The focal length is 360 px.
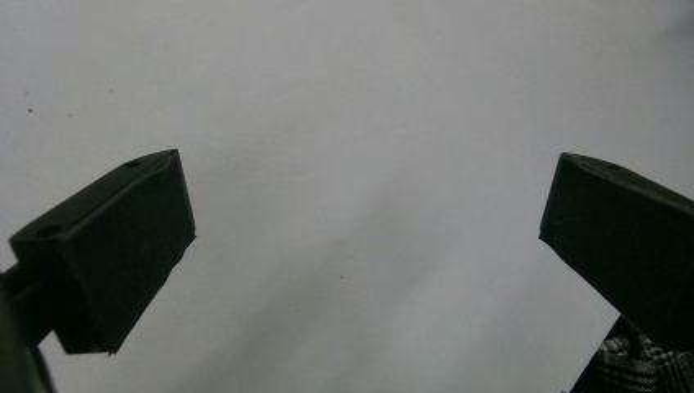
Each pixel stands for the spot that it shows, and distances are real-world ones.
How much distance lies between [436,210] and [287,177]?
7.7 cm

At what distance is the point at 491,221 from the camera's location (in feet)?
0.588

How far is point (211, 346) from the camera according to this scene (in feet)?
0.461

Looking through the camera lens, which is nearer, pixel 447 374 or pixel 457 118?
pixel 447 374

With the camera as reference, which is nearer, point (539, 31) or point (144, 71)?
point (144, 71)

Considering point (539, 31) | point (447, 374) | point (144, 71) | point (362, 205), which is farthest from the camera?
point (539, 31)

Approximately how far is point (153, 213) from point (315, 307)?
0.300 feet

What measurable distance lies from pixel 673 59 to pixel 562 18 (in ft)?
0.271

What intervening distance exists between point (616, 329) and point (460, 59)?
0.176 m

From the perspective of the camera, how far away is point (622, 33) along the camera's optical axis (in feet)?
0.873

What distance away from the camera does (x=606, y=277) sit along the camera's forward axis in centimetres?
7.2

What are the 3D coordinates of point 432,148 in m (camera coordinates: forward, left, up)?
(0.198, -0.048, 0.027)

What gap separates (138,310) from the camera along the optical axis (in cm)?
7.2

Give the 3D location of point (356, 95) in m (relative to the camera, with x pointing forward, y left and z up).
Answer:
(0.211, -0.005, 0.060)

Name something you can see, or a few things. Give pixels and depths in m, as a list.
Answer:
- plaid sleeve (642, 367): 0.150 m

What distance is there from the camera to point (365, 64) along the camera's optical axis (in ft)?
0.737

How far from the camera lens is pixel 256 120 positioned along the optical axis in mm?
196

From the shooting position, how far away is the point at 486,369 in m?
0.146
